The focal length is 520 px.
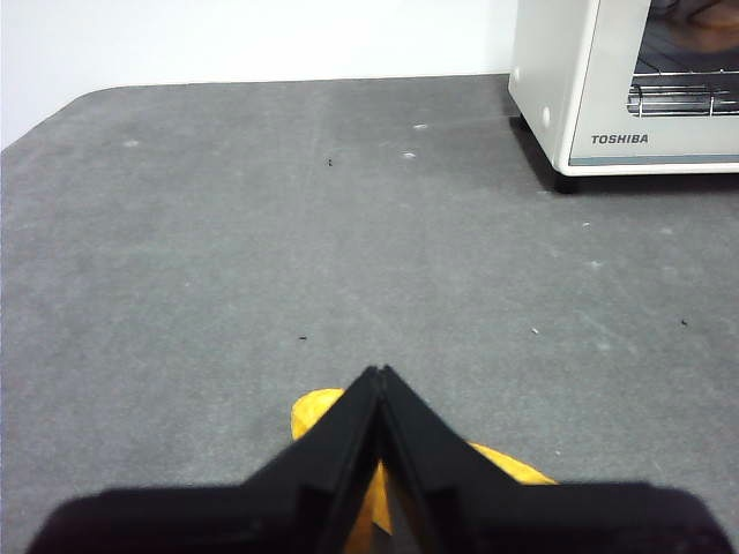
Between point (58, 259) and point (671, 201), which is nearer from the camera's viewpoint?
point (58, 259)

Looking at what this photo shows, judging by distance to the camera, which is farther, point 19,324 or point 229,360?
point 19,324

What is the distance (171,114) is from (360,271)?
15.15 inches

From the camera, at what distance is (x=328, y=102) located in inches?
24.41

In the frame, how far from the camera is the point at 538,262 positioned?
0.35 m

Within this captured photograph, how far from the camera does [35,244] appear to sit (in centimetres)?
38.2

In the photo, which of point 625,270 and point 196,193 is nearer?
point 625,270

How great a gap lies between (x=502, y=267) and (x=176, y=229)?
24.1cm

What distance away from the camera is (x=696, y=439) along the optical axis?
23.4 cm

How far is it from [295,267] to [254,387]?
4.11 inches

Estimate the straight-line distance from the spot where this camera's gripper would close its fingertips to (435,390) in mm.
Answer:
142

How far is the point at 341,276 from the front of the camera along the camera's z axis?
34.0cm

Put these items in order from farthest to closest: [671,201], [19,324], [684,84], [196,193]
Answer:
[196,193]
[671,201]
[684,84]
[19,324]

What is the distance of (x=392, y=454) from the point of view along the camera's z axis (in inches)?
3.94

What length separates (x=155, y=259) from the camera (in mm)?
362

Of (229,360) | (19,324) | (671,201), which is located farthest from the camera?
(671,201)

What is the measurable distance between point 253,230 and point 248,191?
6.6cm

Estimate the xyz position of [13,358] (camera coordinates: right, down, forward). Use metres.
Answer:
(-0.200, 0.044, 0.289)

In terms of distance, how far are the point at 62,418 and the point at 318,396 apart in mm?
129

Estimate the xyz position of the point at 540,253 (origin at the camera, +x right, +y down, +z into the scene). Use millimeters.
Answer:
(110, -16, 355)

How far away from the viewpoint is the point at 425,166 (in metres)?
0.47

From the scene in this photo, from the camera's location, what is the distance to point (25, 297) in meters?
0.33

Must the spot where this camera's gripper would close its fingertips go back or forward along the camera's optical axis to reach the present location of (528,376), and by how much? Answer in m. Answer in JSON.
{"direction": "forward", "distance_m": 0.143}

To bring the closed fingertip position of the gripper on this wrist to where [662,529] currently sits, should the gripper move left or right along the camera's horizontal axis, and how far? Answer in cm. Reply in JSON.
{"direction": "right", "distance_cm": 2.7}

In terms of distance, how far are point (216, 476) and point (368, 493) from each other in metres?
0.14

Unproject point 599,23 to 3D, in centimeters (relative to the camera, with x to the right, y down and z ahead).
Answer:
(14.3, -16.4, 34.0)

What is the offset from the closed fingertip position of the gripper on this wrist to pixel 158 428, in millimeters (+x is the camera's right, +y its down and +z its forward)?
(-104, 41, 124)
